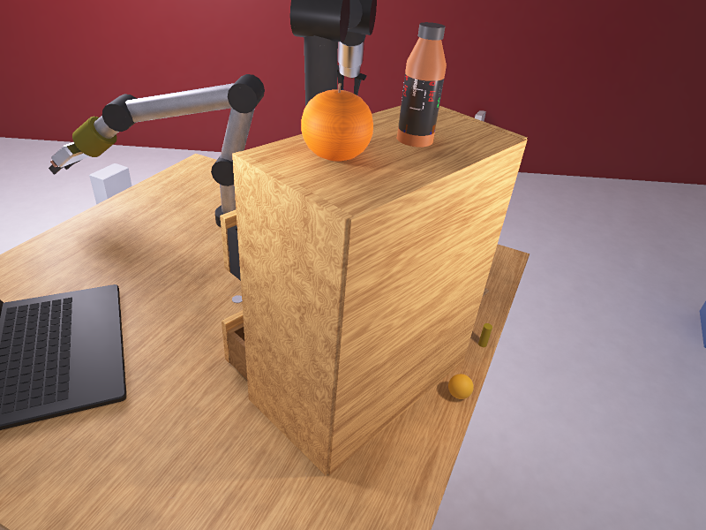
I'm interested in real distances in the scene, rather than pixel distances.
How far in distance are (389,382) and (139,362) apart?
1.490 feet

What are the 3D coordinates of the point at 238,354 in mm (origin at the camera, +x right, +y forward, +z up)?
(-192, 866, -150)

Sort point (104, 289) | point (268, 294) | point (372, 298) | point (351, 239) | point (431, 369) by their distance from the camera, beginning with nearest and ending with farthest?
point (351, 239) → point (372, 298) → point (268, 294) → point (431, 369) → point (104, 289)

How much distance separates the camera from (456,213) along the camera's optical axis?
2.175ft

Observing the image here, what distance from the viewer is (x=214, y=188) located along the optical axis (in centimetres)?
143.9

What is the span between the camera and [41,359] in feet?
2.890

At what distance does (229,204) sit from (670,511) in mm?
1678

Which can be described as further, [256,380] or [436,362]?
[436,362]

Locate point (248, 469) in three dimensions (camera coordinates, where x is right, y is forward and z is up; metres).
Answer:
(-0.154, 0.760, -0.301)

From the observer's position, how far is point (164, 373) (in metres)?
0.894

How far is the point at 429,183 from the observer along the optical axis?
0.581 m

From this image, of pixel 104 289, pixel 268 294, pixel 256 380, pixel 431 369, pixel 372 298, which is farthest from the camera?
pixel 104 289

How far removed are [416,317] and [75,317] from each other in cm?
66.0

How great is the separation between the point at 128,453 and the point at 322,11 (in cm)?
86.4

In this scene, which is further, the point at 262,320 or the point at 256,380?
the point at 256,380

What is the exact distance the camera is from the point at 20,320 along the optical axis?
953 millimetres

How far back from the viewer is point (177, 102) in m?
1.118

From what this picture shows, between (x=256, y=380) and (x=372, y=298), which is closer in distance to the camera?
(x=372, y=298)

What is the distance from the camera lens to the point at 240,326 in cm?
87.5

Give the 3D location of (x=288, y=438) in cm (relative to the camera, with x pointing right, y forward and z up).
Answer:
(-10.1, 80.6, -27.1)

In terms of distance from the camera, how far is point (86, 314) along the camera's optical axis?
0.981m

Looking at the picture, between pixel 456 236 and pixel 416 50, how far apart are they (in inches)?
9.43

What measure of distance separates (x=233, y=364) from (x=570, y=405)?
5.128ft
